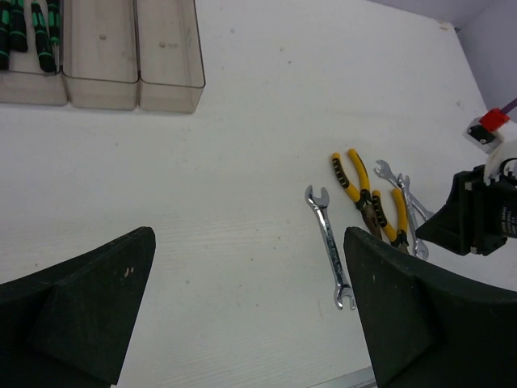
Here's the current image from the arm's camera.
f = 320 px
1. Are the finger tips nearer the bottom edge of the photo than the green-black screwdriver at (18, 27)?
yep
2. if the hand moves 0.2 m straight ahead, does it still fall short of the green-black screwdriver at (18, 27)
yep
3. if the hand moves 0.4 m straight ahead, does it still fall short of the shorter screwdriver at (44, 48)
nope
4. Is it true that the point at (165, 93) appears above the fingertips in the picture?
yep
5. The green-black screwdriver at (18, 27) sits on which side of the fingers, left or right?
left
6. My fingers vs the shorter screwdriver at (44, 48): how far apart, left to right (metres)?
left 0.255 m
